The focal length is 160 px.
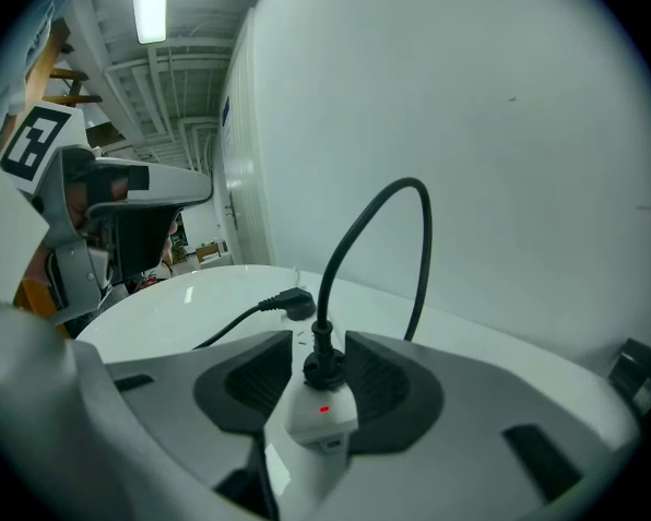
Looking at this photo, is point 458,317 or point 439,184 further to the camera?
point 458,317

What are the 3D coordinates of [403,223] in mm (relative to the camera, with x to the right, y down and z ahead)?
(110, -51, 218)

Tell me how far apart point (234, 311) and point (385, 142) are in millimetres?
366

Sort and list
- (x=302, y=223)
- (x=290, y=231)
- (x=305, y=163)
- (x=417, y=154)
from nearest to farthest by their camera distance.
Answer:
(x=417, y=154) < (x=305, y=163) < (x=302, y=223) < (x=290, y=231)

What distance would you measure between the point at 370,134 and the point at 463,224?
17.5cm

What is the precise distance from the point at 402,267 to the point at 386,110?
0.23 meters

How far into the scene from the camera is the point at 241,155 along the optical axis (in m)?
0.69

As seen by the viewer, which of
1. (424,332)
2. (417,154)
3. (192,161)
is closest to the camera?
(417,154)

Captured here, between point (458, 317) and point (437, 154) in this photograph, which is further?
point (458, 317)

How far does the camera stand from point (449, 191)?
15.4 centimetres

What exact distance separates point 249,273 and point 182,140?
2.51 meters

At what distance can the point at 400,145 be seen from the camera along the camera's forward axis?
6.95 inches

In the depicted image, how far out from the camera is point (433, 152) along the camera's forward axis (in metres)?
0.15

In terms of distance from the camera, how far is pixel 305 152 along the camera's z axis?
12.90 inches

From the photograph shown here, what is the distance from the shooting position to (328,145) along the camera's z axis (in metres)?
0.27

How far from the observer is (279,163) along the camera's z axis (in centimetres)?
43.6

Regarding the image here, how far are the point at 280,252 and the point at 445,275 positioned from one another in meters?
0.54

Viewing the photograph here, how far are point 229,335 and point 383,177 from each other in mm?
319

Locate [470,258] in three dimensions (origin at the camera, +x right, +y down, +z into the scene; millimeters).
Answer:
(170, -1, 160)

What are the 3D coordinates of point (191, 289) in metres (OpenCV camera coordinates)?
(-0.342, 0.080, 0.352)

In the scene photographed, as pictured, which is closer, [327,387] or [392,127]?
[327,387]

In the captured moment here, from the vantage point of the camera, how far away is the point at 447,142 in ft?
0.44

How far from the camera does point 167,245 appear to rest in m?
0.13
